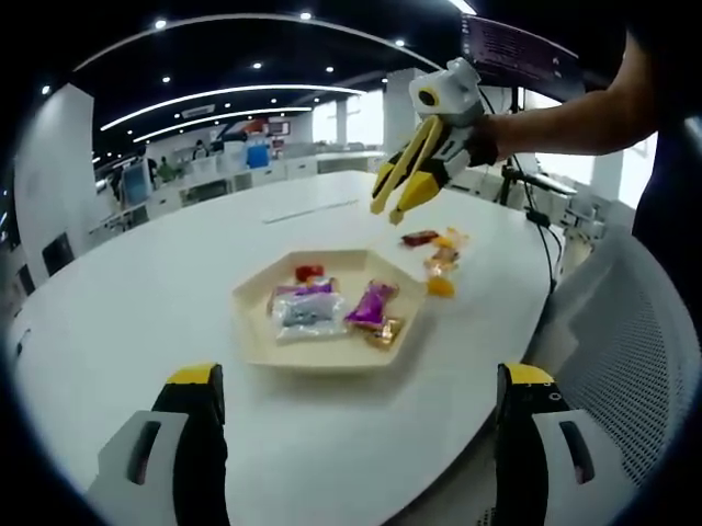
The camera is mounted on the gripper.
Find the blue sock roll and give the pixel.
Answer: I can't spot any blue sock roll.
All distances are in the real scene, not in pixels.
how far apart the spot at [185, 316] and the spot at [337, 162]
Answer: 315.1 centimetres
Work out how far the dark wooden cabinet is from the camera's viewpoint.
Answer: I can't find the dark wooden cabinet in this picture.
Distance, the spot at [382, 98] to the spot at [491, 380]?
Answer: 571.7 centimetres
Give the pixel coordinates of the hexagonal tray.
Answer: [258, 329]
